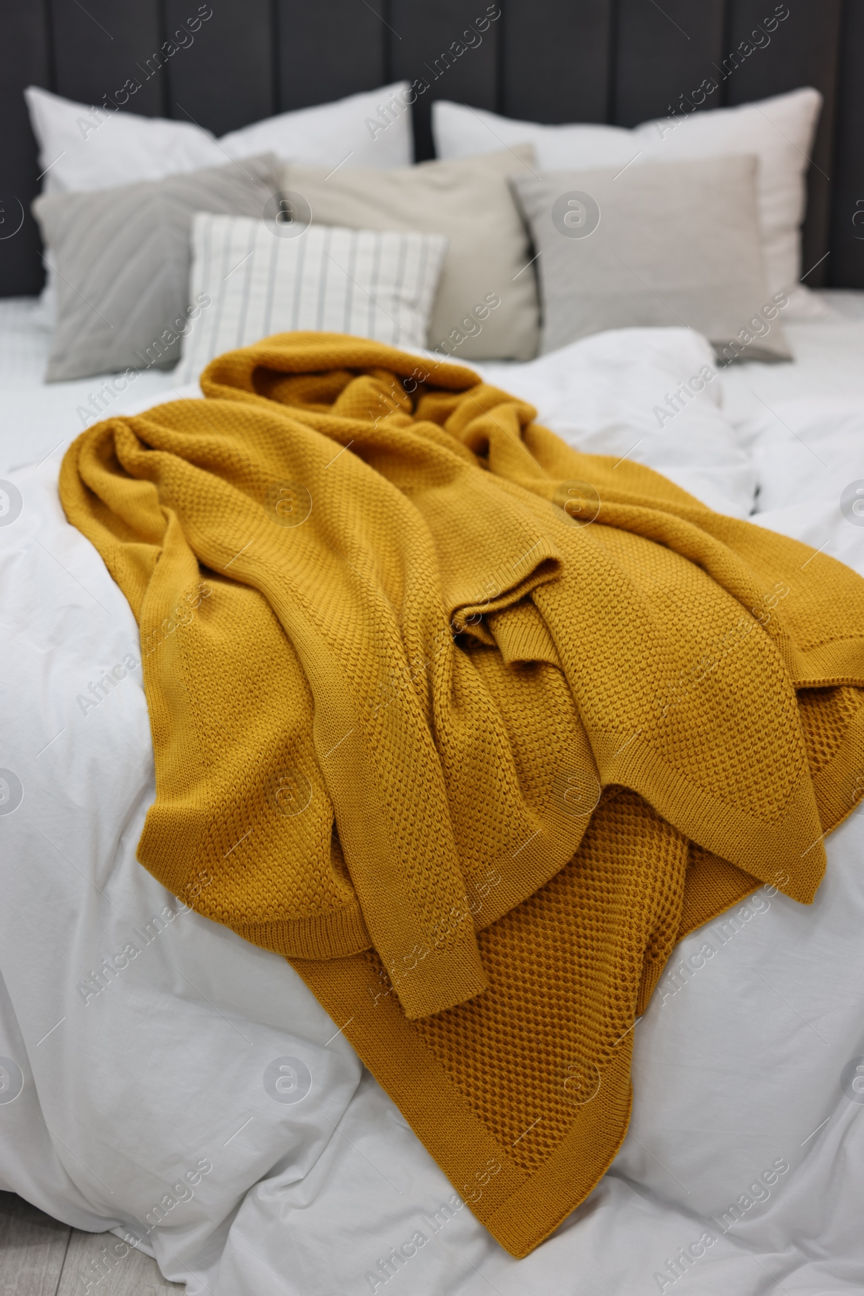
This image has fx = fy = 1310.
checking depth order, the white pillow seen at (674, 143) or the striped pillow seen at (304, 284) nearer the camera? Reply in plain English. -> The striped pillow is nearer.
Which is closer: the gray pillow seen at (653, 254), the surface at (684, 991)? Reply in plain English. -> The surface at (684, 991) is closer.
The surface at (844, 939) is how far from the camera? Use metres. Reply in plain English. -> Roughly 1.30 m.
Depth to the surface at (487, 41), please. Use metres. Reply in plain English. -> 2.48 m.
What depth does the camera see the surface at (577, 911) at? Use metres. Reply in plain English. -> Looks like 1.33 m.
